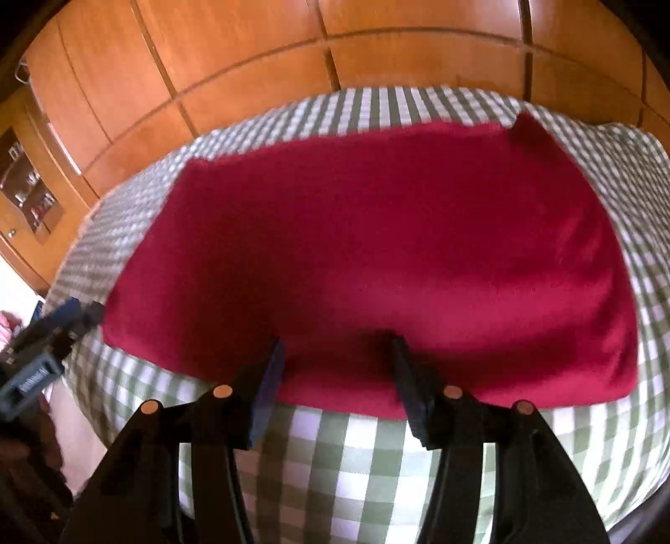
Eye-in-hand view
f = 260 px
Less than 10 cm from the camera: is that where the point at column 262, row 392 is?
yes
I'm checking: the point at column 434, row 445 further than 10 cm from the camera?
no
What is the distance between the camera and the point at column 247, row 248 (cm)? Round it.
I'd say 18 cm.
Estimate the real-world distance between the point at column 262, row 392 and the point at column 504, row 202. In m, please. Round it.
Roughly 0.19 m in a straight line.
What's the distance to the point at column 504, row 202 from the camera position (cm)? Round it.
Around 15 cm.
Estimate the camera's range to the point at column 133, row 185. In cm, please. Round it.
Its depth is about 48 cm.
